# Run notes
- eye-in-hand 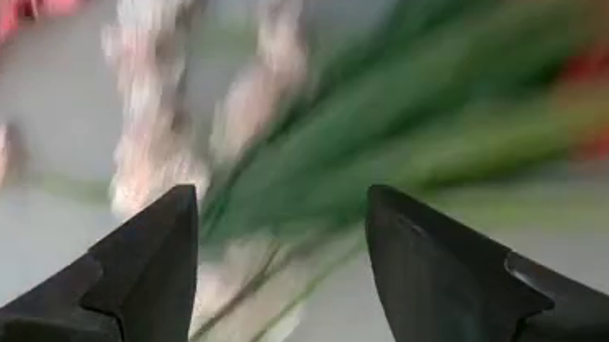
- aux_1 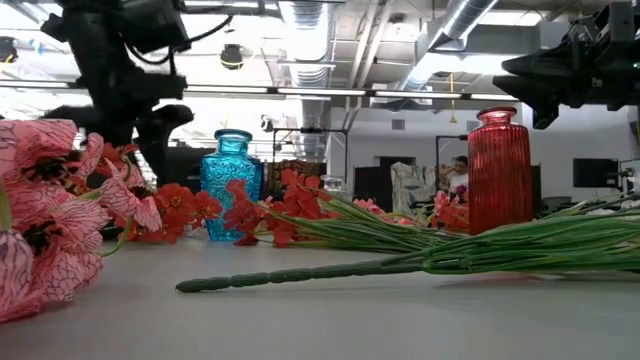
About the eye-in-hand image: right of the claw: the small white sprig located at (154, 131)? Nope
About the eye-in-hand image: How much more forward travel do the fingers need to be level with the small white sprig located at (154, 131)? 0.081 meters
